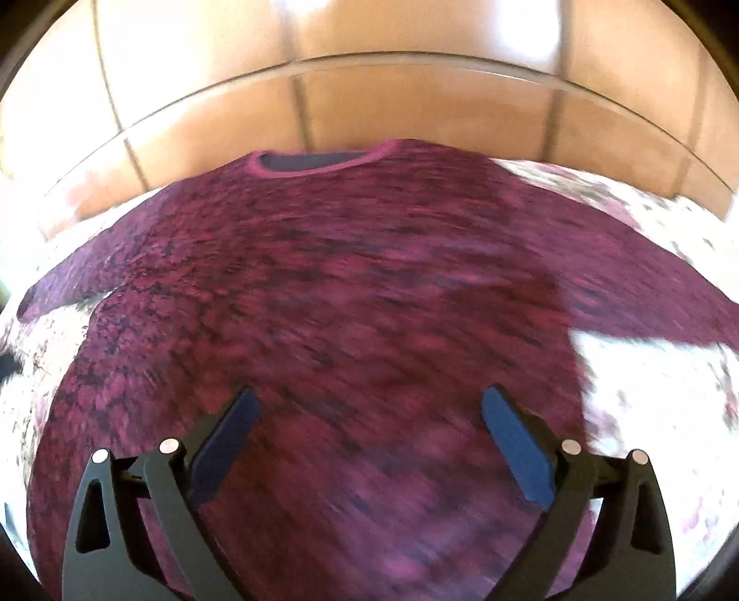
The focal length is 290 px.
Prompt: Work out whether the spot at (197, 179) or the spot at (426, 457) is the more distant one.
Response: spot at (197, 179)

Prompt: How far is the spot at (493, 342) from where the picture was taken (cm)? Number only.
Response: 14.1

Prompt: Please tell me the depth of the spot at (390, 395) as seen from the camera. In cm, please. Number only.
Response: 12.7

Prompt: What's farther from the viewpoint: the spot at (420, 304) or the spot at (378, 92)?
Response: spot at (378, 92)

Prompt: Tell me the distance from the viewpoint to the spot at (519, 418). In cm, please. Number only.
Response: 8.3

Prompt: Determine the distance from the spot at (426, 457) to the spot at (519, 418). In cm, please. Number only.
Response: 4.5

